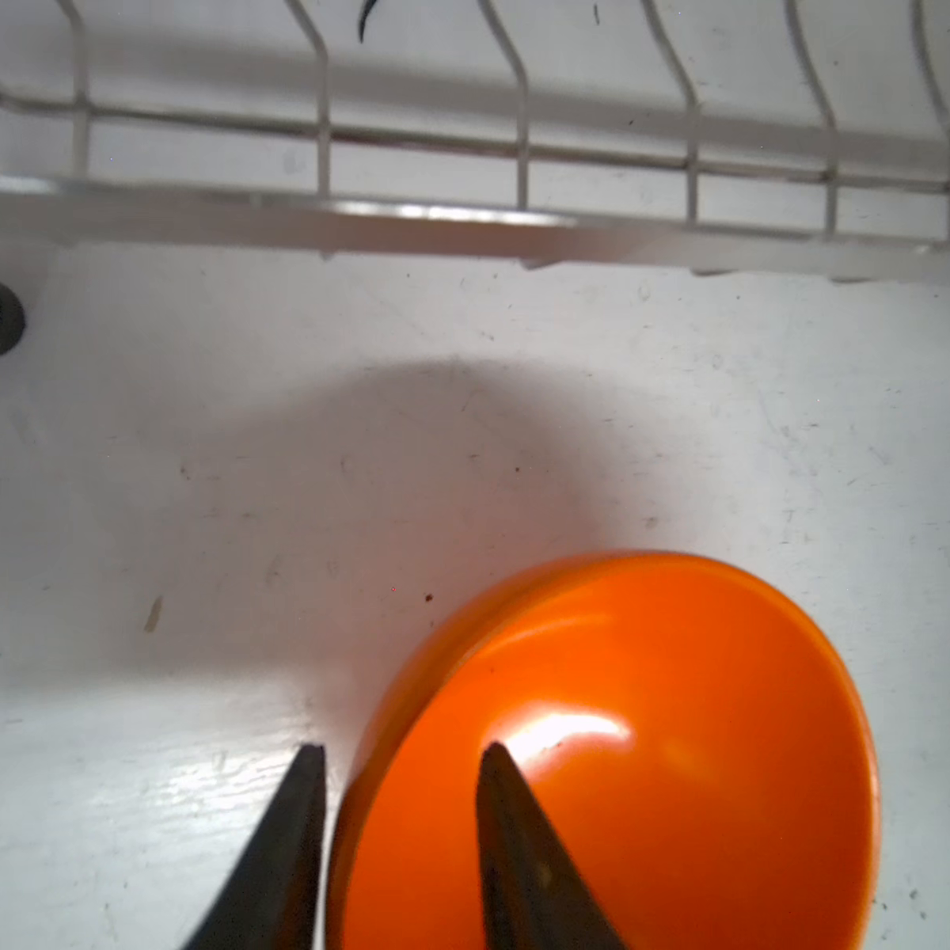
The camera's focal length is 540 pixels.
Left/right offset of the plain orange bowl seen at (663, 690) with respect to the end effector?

right by 5.9 cm

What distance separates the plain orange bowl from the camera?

~11.7 cm

